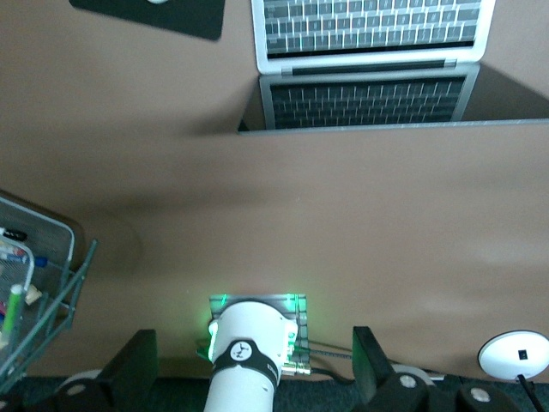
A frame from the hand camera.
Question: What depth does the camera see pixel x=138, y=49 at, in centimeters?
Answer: 46.5

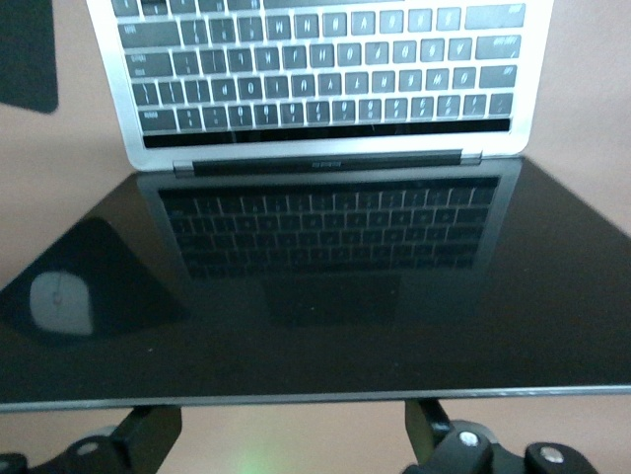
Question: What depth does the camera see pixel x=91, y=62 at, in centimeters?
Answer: 26.8

